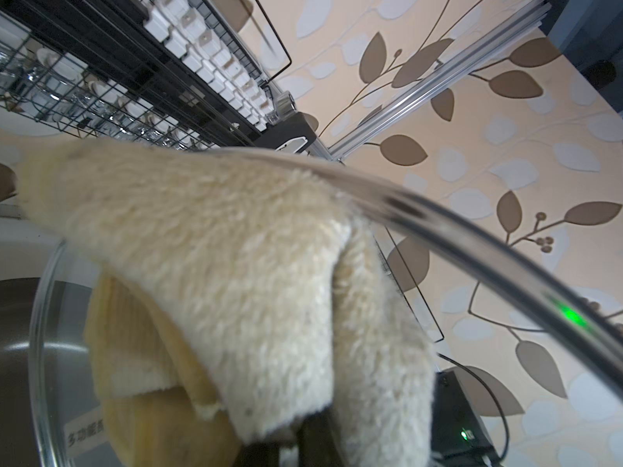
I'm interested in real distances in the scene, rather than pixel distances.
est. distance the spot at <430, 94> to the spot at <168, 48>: 67.2 cm
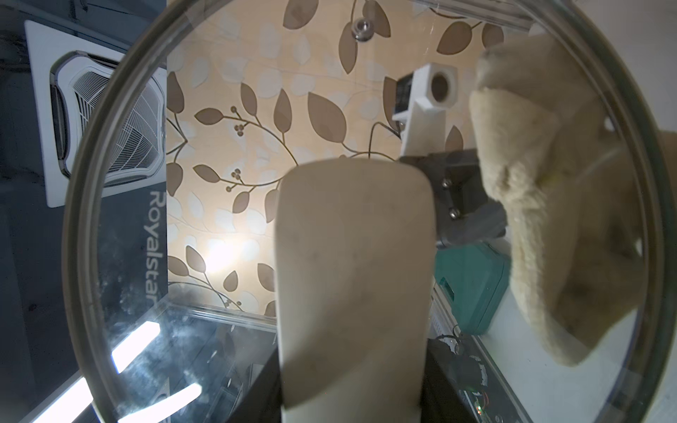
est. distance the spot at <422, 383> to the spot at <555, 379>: 48.1 cm
